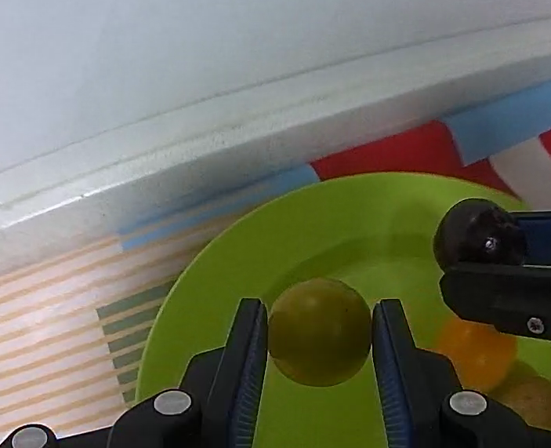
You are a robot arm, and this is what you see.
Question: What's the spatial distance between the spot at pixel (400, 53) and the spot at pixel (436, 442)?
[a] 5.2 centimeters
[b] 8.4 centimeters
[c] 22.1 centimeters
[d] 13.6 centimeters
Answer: [c] 22.1 centimeters

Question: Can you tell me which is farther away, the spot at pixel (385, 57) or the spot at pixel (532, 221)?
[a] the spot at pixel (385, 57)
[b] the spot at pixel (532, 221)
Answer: [a] the spot at pixel (385, 57)

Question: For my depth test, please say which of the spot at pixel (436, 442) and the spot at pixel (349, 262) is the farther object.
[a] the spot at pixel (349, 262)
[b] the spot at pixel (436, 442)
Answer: [a] the spot at pixel (349, 262)

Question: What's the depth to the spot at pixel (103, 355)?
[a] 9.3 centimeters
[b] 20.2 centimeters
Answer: [b] 20.2 centimeters

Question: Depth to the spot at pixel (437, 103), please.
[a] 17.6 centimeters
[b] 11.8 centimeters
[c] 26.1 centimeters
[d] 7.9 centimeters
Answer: [c] 26.1 centimeters

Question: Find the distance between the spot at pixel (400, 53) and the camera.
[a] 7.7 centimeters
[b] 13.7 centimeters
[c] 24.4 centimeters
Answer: [c] 24.4 centimeters

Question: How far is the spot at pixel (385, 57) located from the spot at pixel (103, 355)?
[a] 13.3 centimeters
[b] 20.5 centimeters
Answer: [b] 20.5 centimeters

